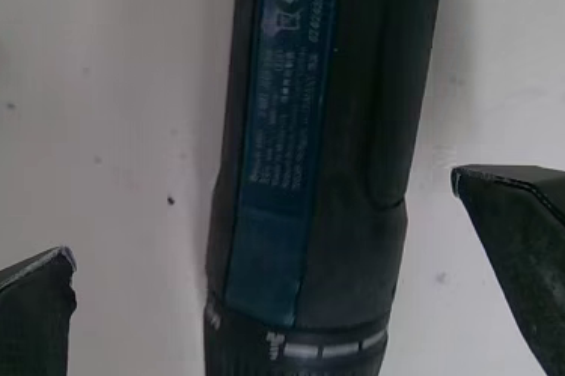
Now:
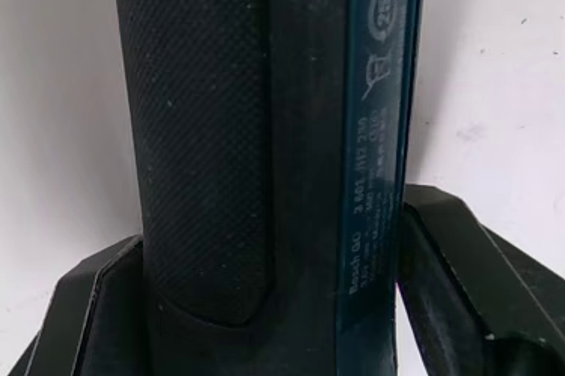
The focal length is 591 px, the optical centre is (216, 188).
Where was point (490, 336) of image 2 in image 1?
on the gripper
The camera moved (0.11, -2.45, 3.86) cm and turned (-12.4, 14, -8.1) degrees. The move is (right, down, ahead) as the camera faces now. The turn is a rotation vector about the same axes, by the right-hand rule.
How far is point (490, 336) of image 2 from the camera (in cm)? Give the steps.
In image 1: it moves with the camera, so can't triangulate
Estimated depth ≈ 6.3 cm
